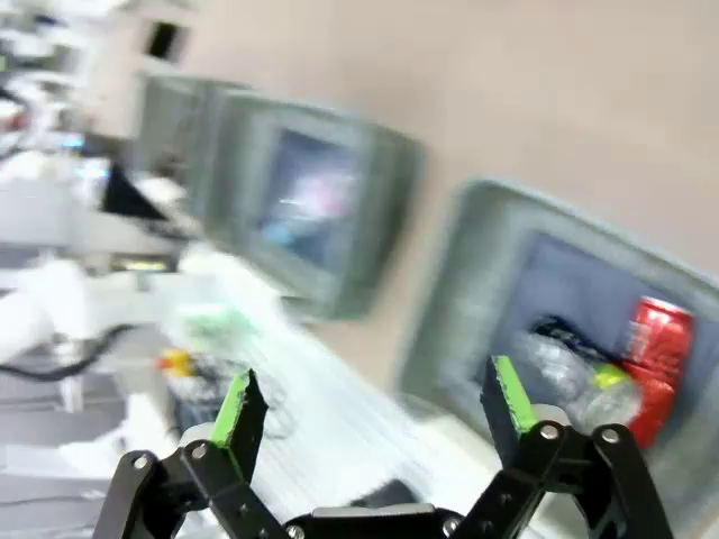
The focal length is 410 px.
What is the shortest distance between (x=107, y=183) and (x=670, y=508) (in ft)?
6.24

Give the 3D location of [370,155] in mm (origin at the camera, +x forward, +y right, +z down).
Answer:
(367, 10, -112)

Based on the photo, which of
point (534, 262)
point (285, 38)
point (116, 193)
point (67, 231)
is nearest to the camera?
point (534, 262)

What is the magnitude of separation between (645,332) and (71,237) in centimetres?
544.0

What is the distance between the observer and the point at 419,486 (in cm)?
59.7

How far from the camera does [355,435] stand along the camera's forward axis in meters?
0.68

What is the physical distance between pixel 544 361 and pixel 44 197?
5320 mm

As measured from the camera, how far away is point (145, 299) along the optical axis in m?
0.80

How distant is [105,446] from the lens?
88.0 cm

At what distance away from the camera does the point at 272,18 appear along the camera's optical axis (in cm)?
61.3

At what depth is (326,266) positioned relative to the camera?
52.8 centimetres

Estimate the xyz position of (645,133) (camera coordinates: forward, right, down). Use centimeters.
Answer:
(29.1, 25.9, -13.1)

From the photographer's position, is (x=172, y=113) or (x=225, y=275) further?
(x=225, y=275)

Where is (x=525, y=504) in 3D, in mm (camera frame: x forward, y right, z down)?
(71, 35, 48)

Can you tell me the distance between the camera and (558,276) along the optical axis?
1.117 feet

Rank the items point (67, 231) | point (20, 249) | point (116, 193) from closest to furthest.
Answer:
1. point (116, 193)
2. point (20, 249)
3. point (67, 231)

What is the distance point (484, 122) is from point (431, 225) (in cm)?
12.4

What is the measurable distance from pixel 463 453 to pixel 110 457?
937mm

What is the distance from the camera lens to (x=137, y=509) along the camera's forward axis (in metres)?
0.08

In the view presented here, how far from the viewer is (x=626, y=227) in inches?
12.11

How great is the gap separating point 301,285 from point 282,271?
0.04 meters

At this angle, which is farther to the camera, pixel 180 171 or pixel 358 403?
pixel 180 171

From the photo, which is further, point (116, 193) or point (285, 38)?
point (116, 193)
